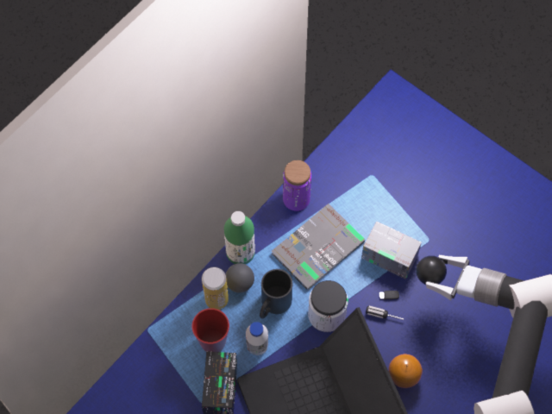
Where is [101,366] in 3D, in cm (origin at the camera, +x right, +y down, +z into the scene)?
(-51.4, 46.9, 344.8)

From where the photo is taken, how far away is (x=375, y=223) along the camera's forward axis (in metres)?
2.673

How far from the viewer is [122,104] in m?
2.510

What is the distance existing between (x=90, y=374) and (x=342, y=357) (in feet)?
3.699

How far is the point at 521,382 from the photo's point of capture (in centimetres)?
228.8

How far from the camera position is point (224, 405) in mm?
2489

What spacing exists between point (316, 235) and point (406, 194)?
0.244m

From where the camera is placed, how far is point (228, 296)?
2.656 metres

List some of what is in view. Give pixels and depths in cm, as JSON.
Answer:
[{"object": "mug", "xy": [276, 292], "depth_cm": 267.5}, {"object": "can", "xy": [215, 288], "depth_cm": 254.2}]

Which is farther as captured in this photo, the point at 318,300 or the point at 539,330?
the point at 318,300

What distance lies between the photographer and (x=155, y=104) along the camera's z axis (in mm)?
2642

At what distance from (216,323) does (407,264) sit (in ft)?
1.472

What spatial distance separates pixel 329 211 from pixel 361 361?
418 mm

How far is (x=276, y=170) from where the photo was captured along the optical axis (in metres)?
3.639

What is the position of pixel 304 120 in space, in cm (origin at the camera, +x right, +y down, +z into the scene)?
(9.6, -28.8, 389.4)

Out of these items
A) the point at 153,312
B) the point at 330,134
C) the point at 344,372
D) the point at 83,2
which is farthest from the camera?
the point at 83,2

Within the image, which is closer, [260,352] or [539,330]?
[539,330]

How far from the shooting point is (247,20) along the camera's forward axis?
276.0cm
